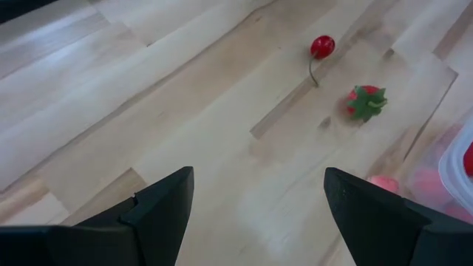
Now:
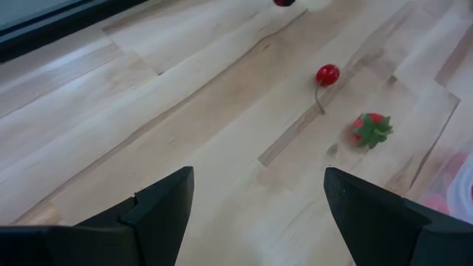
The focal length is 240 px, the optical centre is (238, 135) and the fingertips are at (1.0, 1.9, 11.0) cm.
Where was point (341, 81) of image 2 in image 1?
[337, 54]
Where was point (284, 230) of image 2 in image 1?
[275, 202]
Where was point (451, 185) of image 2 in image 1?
[443, 156]
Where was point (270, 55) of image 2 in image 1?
[263, 26]
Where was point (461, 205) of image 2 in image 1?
[452, 174]
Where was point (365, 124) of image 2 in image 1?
[359, 97]
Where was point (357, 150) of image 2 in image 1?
[351, 123]
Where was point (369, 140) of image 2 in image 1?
[363, 112]
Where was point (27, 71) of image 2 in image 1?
[6, 41]
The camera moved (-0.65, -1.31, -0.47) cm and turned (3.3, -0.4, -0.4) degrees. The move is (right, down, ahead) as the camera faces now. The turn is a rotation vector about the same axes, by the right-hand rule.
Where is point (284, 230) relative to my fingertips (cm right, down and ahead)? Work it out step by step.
Same point in image 1: (275, 202)
Lens distortion: small, but there's too little parallax to triangulate reliably
Depth by eye ≈ 20.7 cm
Right of the camera = (x − centre x) × depth ÷ focal length = (284 − 238) × 20.7 ÷ 240 = 4.0 cm
Down from the camera = (y − centre y) × depth ÷ focal length = (230 − 135) × 20.7 ÷ 240 = 8.2 cm
From the fingertips = (right, down, depth) − fingertips = (4.0, 8.2, 20.7) − (1.0, 1.9, 11.0) = (3.0, 6.3, 9.7) cm
Between the fingers? no
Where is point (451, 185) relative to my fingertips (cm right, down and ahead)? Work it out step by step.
Same point in image 1: (443, 156)
Lens distortion: small, but there's too little parallax to triangulate reliably
Depth by eye ≈ 18.4 cm
Right of the camera ≈ 16.6 cm
Down from the camera ≈ 3.9 cm
From the fingertips = (right, down, depth) − fingertips = (16.6, 3.9, 18.4) − (1.0, 1.9, 11.0) = (15.6, 2.0, 7.4) cm
Between the fingers? no
